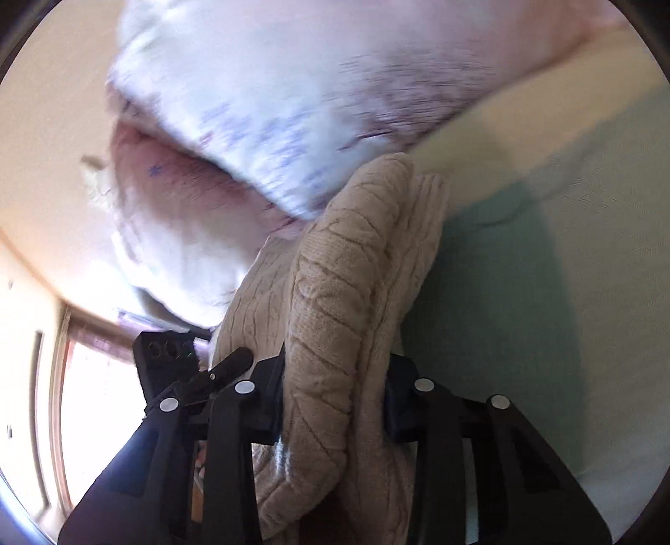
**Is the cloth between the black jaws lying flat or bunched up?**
It is bunched up into upright folds.

**How much distance lies between the sweater at pixel x=356, y=268 and pixel x=441, y=300, point to point? Use cm.**
6.8 centimeters.

**Tell me how far into the scene pixel x=246, y=421 sits, measured from the camera. Use cm.**
6.5 centimeters.

**For this image, determine the depth of the sweater at pixel x=356, y=268. Use cm.**
8.9 centimeters.

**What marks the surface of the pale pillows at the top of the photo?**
blotchy purple and blue patches

**Quick one: depth of pixel x=542, y=192? Use cm.**
8.8 centimeters.

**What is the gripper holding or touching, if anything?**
The gripper is holding a piece of beige knitted fabric between its jaws.

